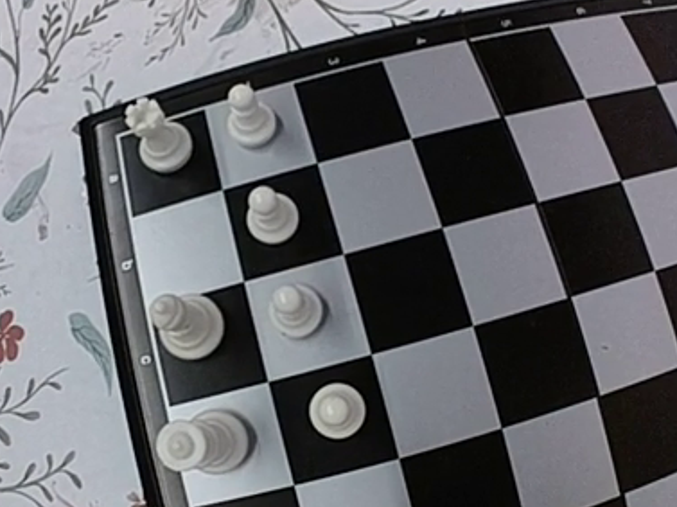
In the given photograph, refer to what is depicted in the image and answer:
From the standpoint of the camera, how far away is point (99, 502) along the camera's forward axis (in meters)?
0.185

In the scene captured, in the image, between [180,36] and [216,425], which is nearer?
[216,425]

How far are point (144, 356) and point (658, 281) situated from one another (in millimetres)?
165

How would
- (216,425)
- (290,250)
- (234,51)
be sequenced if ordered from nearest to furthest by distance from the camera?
(216,425) < (290,250) < (234,51)

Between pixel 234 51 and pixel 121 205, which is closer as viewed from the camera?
pixel 121 205

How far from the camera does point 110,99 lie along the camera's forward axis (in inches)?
8.84

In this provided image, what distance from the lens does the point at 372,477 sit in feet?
0.552

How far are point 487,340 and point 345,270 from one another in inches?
1.87

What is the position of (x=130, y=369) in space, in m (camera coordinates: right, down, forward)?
(-0.065, 0.036, 0.181)

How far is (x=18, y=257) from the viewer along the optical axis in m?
0.209

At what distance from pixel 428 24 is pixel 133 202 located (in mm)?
120

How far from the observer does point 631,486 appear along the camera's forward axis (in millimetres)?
164

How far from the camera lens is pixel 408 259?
185mm

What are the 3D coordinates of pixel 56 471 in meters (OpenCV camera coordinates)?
(-0.098, 0.075, 0.188)

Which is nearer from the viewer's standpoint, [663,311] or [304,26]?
[663,311]

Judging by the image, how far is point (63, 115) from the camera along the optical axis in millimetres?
224

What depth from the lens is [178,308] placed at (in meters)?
0.159

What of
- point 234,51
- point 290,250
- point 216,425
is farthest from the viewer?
point 234,51

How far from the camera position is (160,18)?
23.4cm

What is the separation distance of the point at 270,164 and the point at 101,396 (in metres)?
0.097

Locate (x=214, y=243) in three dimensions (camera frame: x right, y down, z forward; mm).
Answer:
(-39, -3, 189)

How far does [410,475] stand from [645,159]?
0.130 m

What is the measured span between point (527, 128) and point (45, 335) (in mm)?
182
